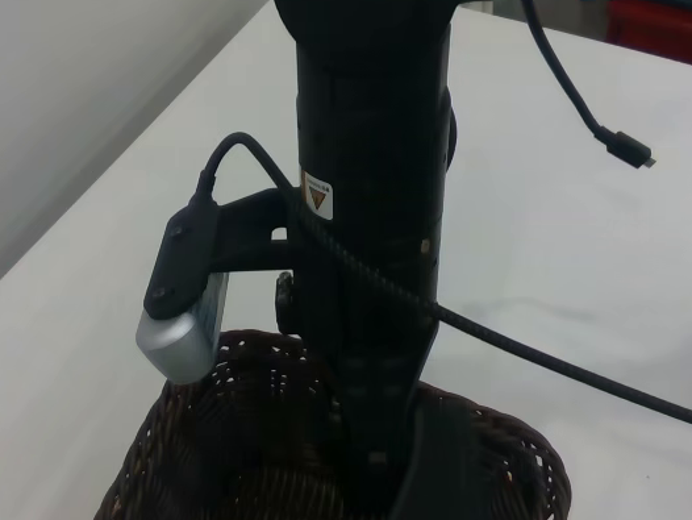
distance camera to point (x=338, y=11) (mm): 261
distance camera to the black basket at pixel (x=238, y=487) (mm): 500
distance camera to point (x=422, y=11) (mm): 258
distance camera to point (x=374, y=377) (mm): 358
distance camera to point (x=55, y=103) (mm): 762
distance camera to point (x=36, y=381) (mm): 593
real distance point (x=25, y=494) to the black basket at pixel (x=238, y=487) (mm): 151
